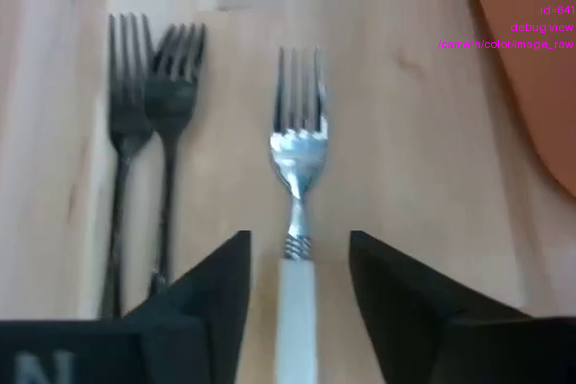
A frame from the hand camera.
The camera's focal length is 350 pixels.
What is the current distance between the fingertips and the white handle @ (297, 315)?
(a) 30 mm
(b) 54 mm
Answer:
(a)
